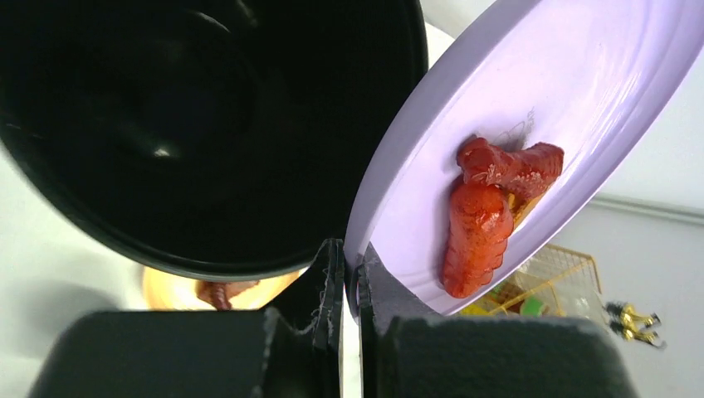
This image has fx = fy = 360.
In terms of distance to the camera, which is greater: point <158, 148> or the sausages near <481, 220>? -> point <158, 148>
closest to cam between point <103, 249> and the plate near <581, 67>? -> plate near <581, 67>
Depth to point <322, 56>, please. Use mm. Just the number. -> 344
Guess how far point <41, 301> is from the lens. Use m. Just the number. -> 0.374
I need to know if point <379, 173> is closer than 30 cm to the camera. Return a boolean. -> True
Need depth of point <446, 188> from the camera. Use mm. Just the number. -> 163
